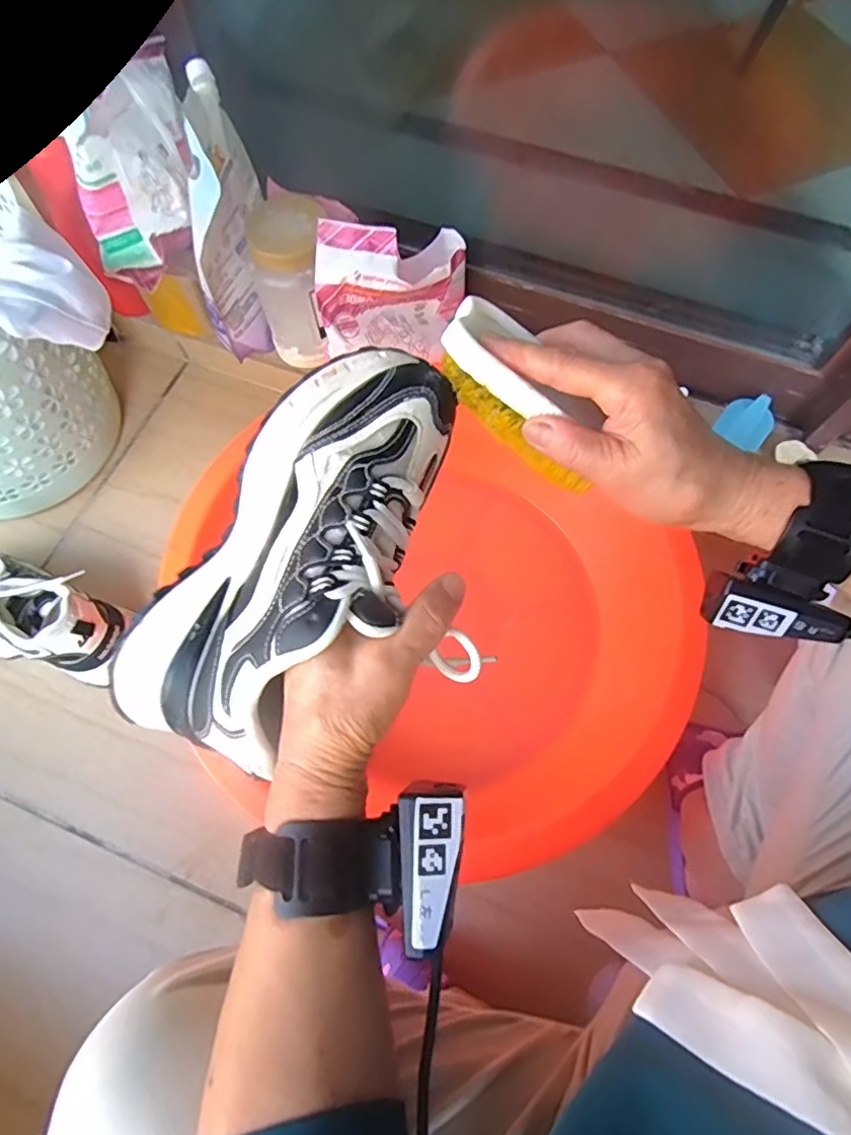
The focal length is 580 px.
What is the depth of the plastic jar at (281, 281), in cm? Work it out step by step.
Edge pixels: (284, 192), (288, 365)
Physical size ≈ 21.3 cm
Size in the image = √((288 − 284)² + (365 − 192)²) = 173 px
Depth = focal length × physical size ÷ size in the image = 580 × 21.3 ÷ 173 = 71.4 cm
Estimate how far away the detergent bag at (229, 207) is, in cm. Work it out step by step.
Edge pixels: (210, 69), (233, 354)
Physical size ≈ 33.6 cm
Size in the image = √((233 − 210)² + (354 − 69)²) = 286 px
Depth = focal length × physical size ÷ size in the image = 580 × 33.6 ÷ 286 = 68.1 cm
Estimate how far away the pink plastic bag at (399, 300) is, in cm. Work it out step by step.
Edge pixels: (314, 291), (464, 291)
Physical size ≈ 17.7 cm
Size in the image = 464 − 314 = 150 px
Depth = focal length × physical size ÷ size in the image = 580 × 17.7 ÷ 150 = 68.4 cm
